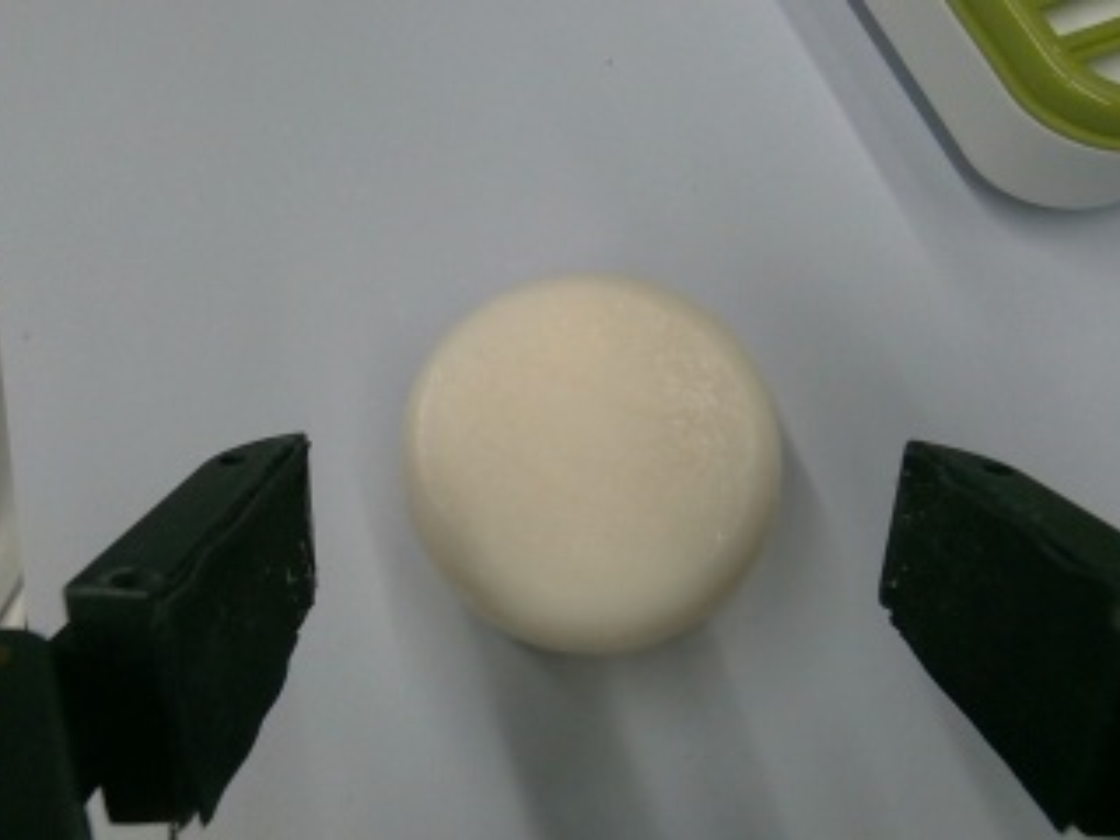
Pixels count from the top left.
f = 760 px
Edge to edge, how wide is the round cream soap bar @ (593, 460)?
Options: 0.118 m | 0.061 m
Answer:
0.061 m
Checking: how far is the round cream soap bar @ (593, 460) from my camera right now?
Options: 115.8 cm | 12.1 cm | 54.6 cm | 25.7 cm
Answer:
12.1 cm
